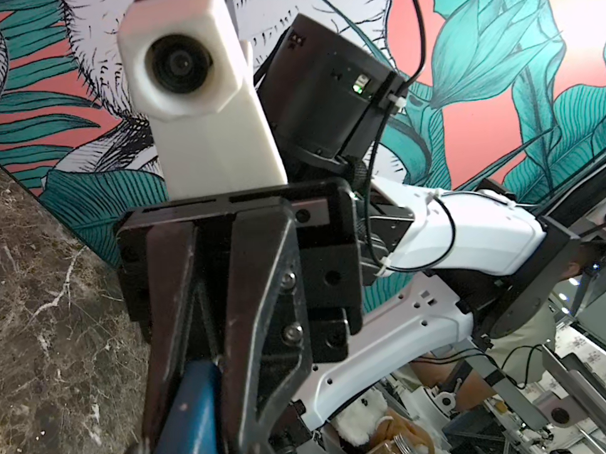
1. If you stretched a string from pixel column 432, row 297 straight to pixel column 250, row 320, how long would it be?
0.361 meters.
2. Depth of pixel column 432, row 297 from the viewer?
0.457 meters.
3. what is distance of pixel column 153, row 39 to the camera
0.117 meters.
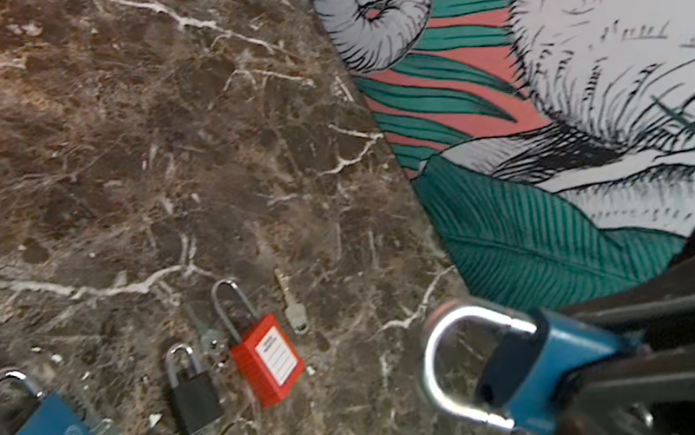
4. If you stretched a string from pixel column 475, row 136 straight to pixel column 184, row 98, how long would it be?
0.432 meters.
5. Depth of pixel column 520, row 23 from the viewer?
0.746 meters.
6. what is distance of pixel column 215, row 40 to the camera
0.583 meters.
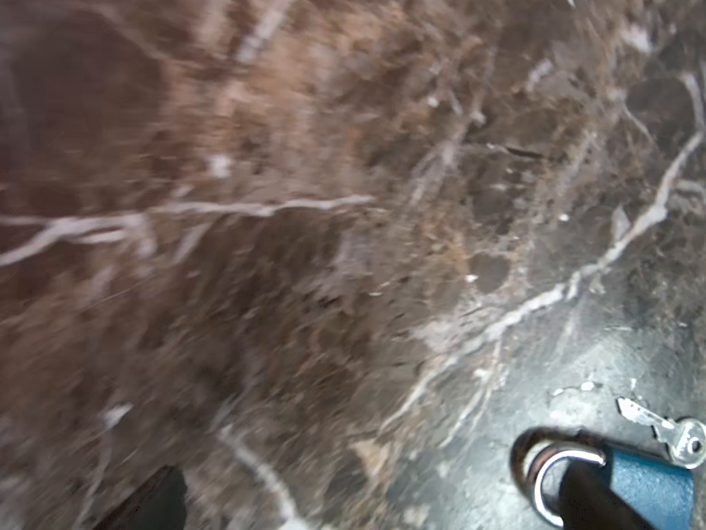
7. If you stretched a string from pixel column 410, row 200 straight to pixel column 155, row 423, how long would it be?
0.132 meters.
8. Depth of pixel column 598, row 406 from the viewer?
0.159 meters.
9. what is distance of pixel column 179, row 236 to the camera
0.159 meters.
